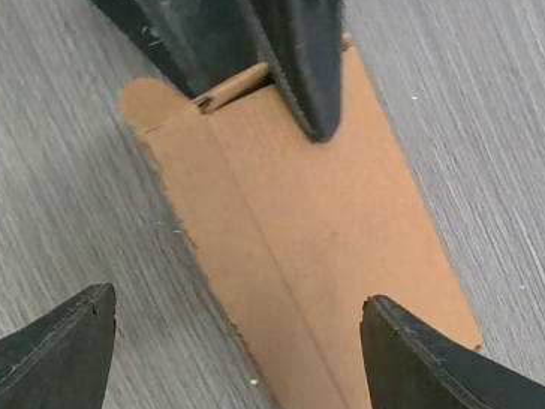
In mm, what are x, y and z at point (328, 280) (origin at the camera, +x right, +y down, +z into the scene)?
(16, 22, 167)

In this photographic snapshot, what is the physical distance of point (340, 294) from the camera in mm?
169

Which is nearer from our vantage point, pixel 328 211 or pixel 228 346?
pixel 328 211

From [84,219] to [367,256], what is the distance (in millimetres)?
110

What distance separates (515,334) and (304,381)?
6.76 inches

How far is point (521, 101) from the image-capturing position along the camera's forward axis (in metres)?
0.295

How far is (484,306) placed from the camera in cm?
28.0

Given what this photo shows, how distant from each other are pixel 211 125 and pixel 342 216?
0.161ft

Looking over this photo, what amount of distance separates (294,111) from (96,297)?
0.246 feet

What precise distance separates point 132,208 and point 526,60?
0.206 meters

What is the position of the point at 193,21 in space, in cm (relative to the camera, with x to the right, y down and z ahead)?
(-2.4, -5.6, 18.1)

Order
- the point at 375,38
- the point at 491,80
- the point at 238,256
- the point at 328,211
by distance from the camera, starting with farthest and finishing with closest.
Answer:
1. the point at 491,80
2. the point at 375,38
3. the point at 328,211
4. the point at 238,256

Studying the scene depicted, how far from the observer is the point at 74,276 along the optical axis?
0.219m

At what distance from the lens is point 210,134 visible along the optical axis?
149 millimetres

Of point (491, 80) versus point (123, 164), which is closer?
point (123, 164)

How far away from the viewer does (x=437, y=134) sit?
0.910ft

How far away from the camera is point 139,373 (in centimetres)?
22.5

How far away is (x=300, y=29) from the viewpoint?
0.155 metres

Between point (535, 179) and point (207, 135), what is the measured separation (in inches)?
8.14

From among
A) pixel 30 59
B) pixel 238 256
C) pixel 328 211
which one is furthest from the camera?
pixel 30 59

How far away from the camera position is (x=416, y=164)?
273 mm

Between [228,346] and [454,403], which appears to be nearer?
[454,403]

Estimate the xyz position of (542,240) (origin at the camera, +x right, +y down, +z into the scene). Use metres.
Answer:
(0.133, 0.018, 0.294)
